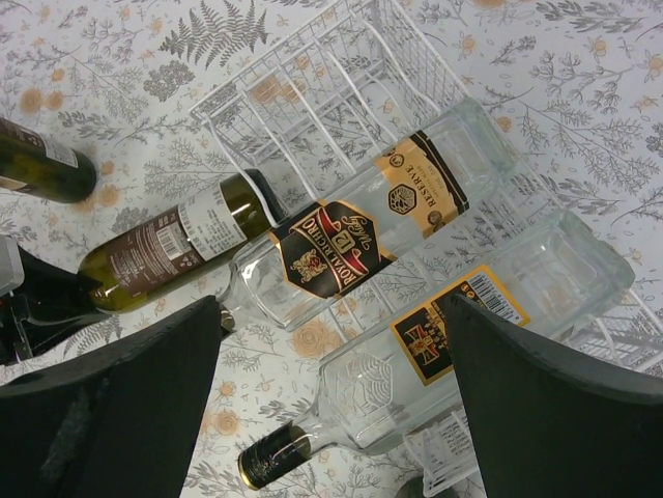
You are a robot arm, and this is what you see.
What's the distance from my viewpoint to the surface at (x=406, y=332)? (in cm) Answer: Maybe 25 cm.
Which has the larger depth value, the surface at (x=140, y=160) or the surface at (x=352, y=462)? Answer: My answer is the surface at (x=140, y=160).
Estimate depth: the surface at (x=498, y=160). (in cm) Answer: Approximately 26 cm.
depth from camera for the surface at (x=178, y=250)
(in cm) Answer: 37 cm or so.
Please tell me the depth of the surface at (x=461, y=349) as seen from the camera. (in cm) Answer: Roughly 13 cm.
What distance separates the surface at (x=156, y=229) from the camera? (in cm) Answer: Somewhere near 37 cm.
